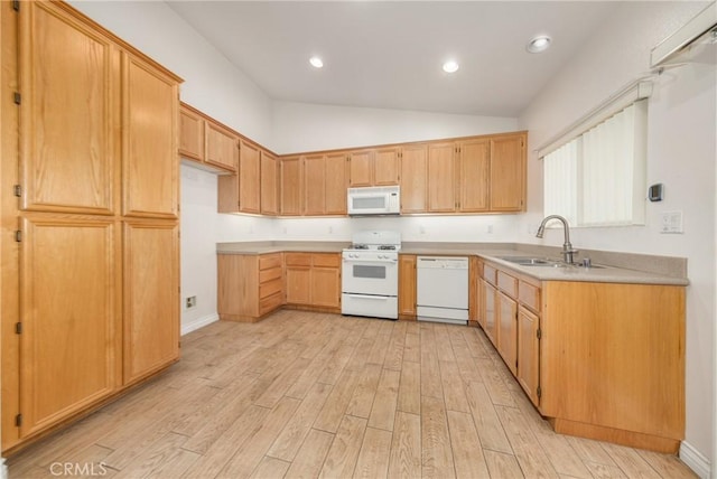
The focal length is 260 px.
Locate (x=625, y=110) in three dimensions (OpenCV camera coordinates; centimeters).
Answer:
(176, -85, 171)

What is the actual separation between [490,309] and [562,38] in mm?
2397

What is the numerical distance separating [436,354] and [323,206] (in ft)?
8.49

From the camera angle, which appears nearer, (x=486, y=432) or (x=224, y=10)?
(x=486, y=432)

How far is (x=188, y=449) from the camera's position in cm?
137

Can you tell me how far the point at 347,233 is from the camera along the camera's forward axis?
427cm

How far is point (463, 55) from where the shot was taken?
2.41m

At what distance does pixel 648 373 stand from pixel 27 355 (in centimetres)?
316

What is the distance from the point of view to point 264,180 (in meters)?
3.86

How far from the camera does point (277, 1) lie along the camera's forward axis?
223 cm

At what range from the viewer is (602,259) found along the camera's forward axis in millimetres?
1870

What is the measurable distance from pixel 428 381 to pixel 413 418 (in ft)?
1.50

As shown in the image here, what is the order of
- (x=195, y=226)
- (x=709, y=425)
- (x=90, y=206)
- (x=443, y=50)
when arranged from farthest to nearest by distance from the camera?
(x=195, y=226)
(x=443, y=50)
(x=90, y=206)
(x=709, y=425)

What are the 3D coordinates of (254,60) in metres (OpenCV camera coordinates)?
(-1.29, -2.23, 3.24)

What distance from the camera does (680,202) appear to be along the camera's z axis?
1.33 meters

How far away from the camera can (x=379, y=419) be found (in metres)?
1.60

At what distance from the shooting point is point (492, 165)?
343 cm

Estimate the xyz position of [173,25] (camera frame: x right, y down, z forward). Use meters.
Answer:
(-1.84, -2.13, 2.59)

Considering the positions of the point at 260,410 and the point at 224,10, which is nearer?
the point at 260,410

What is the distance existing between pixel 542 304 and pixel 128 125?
112 inches

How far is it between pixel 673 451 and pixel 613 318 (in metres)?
0.72

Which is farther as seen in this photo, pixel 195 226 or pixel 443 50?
pixel 195 226

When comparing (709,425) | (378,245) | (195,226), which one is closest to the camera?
(709,425)
